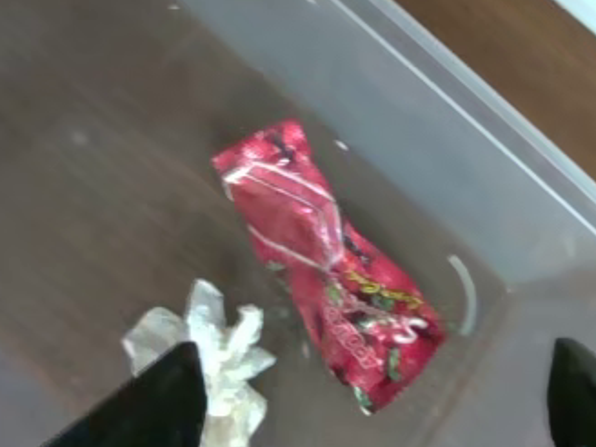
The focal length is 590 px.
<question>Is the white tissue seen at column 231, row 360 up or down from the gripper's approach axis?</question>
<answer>down</answer>
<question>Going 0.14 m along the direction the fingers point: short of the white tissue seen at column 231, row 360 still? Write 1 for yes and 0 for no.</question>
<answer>0</answer>
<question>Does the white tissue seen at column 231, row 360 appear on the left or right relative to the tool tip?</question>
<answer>left</answer>
